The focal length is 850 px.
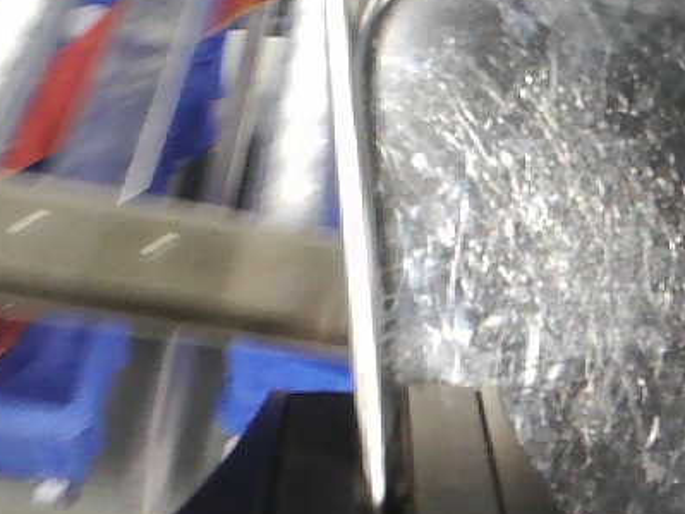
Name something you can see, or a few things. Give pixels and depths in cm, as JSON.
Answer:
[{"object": "shiny shallow stainless-steel tray", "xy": [610, 253], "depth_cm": 15.2}]

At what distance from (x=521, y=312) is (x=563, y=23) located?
56 millimetres

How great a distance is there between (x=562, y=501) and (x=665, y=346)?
0.033m

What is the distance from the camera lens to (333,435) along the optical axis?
0.334 ft

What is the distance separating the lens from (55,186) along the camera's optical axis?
38.0 cm

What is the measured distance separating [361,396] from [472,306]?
0.154 ft

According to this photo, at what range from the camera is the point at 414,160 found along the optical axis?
0.152 meters

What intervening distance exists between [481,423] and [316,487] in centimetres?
2.2

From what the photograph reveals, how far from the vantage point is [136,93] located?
1.522 ft

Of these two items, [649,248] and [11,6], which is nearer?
[649,248]

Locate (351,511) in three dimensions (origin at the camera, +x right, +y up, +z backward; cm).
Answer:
(0.1, -2.6, -9.0)

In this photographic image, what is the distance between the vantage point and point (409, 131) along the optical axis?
0.152 meters

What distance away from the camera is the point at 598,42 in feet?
0.520

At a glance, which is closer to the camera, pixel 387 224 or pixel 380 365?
pixel 380 365

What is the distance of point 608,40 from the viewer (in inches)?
6.25

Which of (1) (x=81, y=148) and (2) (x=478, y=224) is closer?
(2) (x=478, y=224)

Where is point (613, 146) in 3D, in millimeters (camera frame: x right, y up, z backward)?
(50, 20, -156)

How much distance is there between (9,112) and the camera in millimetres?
422
